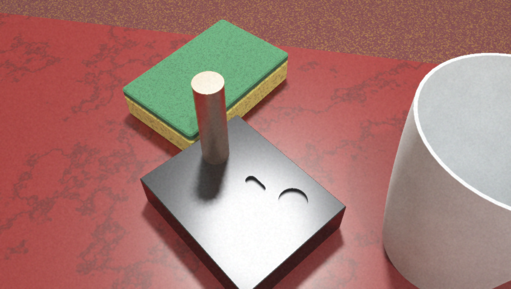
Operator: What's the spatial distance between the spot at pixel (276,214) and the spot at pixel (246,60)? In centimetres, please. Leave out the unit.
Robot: 13.3
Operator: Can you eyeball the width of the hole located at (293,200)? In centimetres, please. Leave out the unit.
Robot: 1.8
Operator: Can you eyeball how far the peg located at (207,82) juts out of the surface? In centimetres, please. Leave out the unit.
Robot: 6.2
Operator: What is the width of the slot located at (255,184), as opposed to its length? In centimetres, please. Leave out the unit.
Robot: 0.7
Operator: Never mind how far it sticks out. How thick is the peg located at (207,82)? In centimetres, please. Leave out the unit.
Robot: 1.7
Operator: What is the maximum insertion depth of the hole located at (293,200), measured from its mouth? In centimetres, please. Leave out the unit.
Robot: 0.3
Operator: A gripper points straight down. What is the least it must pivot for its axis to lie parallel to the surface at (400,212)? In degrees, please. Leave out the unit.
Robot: 6
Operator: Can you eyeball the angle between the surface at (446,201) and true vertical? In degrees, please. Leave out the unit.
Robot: 2
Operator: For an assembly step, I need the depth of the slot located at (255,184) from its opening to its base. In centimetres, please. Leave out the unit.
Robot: 0.4
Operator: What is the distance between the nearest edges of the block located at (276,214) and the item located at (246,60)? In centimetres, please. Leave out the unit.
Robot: 0.5
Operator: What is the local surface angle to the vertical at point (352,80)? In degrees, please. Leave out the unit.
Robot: 90
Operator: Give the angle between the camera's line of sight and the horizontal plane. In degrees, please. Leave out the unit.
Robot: 52
